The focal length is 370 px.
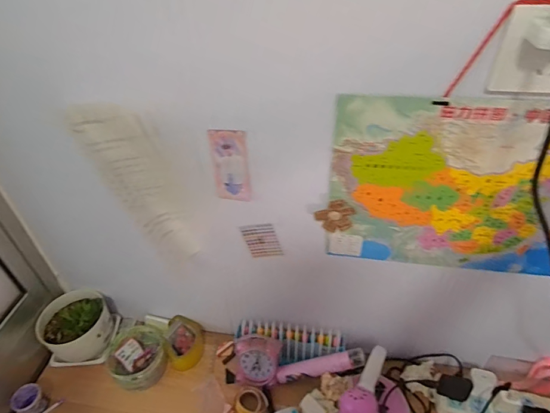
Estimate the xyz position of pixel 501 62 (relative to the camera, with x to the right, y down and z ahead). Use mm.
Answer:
(242, -154, 395)

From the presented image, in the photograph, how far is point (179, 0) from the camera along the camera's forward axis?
0.655 metres

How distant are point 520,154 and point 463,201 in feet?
0.299

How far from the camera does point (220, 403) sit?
75.9 cm

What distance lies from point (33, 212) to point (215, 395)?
54.9cm

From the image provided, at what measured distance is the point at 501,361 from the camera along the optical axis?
0.722m

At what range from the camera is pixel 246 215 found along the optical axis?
0.735 meters

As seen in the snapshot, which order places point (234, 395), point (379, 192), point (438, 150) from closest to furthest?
point (438, 150) < point (379, 192) < point (234, 395)

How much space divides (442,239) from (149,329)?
0.663 meters

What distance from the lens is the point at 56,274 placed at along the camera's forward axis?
0.843 metres

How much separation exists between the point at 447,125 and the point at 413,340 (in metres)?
0.514

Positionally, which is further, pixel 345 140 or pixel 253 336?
pixel 253 336

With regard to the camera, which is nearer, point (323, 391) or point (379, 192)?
point (379, 192)

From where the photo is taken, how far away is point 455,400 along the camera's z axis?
2.322 ft

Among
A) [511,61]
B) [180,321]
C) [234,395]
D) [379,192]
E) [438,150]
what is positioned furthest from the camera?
[180,321]

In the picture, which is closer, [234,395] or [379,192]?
[379,192]

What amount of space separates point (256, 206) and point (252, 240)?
0.108 m

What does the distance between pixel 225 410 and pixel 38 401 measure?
0.385 m

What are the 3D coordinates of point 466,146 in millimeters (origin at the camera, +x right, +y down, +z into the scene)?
(241, -76, 465)

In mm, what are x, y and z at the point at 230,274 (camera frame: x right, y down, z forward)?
(-93, 141, 768)

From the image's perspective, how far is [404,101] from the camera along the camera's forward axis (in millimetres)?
448

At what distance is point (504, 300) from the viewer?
0.691m

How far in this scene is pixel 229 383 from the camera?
794 mm
